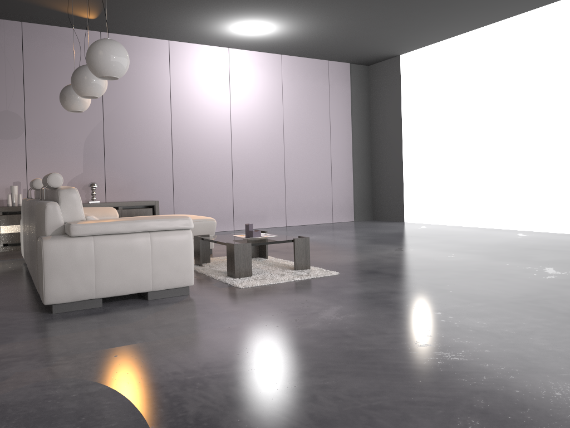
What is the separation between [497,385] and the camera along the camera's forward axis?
175 centimetres

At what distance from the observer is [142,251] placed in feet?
10.4

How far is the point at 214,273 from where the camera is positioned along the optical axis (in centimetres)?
408

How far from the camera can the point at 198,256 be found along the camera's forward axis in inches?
177

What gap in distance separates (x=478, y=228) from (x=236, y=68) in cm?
457

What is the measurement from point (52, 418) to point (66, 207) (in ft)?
6.04

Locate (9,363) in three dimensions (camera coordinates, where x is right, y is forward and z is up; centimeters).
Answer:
(-118, 211, -74)

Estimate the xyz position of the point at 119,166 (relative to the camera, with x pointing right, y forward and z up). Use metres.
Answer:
(-2.41, 7.20, 0.34)

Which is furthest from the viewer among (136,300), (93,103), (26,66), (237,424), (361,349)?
(93,103)

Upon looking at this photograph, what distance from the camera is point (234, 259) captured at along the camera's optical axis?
3.83 metres

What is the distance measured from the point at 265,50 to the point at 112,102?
2673mm

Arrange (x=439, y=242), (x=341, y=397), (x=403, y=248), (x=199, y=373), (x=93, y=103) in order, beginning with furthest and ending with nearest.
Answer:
(x=93, y=103) → (x=439, y=242) → (x=403, y=248) → (x=199, y=373) → (x=341, y=397)

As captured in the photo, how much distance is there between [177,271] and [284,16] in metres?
4.48

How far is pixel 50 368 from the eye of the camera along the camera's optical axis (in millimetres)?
2034

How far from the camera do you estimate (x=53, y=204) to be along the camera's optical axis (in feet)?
10.1

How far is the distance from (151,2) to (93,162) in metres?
2.41

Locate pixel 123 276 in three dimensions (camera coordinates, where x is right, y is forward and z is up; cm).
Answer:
(-102, 311, -55)

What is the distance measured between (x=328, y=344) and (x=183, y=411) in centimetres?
82

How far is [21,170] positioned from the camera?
657 centimetres

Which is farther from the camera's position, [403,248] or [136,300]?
[403,248]

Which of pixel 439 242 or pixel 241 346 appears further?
pixel 439 242

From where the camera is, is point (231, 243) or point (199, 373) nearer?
point (199, 373)

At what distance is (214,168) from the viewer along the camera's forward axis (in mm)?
7951
